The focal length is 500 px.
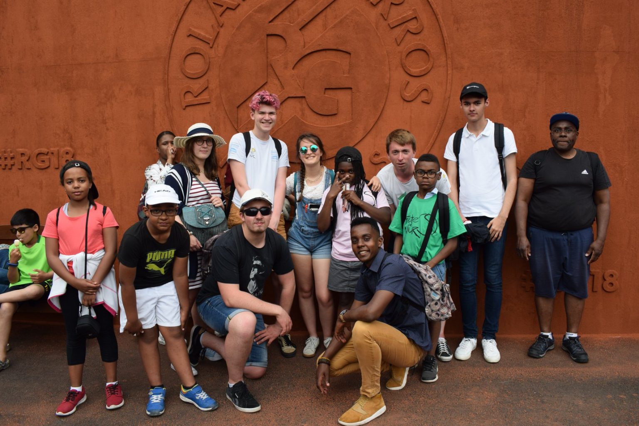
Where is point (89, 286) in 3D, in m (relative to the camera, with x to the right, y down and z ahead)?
(-1.54, 0.49, 3.37)

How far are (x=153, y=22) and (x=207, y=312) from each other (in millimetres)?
2906

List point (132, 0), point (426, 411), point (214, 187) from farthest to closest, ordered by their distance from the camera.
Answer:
point (132, 0), point (214, 187), point (426, 411)

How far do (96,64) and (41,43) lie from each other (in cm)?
62

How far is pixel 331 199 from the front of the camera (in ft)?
12.8

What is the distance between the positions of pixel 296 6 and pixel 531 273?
3.25m

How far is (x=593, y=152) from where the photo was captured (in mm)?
4301

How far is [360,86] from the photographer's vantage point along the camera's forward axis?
4.63 metres

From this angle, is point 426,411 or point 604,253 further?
point 604,253

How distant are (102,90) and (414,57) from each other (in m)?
3.01

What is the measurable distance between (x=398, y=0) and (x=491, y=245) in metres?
2.35

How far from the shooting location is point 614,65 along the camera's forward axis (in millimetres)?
4496

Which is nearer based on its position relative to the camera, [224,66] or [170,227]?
[170,227]

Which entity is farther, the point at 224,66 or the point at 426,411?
the point at 224,66

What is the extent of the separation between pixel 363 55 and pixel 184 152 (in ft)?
6.08

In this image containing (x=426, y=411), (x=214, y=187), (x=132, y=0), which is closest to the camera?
(x=426, y=411)

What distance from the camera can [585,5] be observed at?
4.48m

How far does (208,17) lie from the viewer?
4.73m

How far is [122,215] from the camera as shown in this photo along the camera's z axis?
16.4 ft

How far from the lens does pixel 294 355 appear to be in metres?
4.25

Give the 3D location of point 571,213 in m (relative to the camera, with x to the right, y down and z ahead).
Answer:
(2.05, 0.00, 4.09)

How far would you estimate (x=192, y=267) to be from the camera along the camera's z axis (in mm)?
3967

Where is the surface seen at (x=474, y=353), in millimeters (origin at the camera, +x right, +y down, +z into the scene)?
(1307, 1183, 4230)
